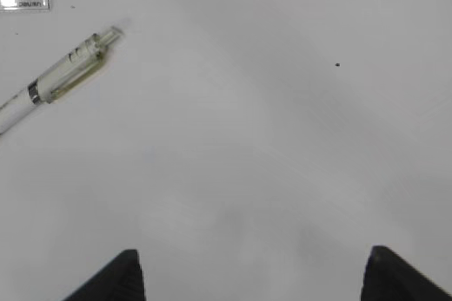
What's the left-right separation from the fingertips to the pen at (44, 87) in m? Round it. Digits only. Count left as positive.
0.11

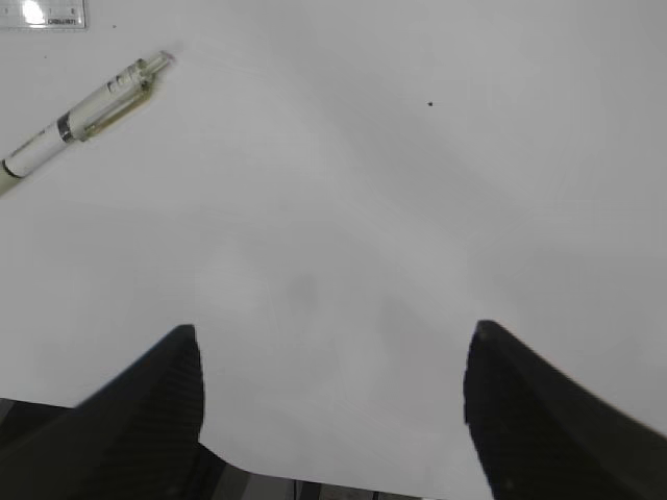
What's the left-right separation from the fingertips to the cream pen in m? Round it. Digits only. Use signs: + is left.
0.12

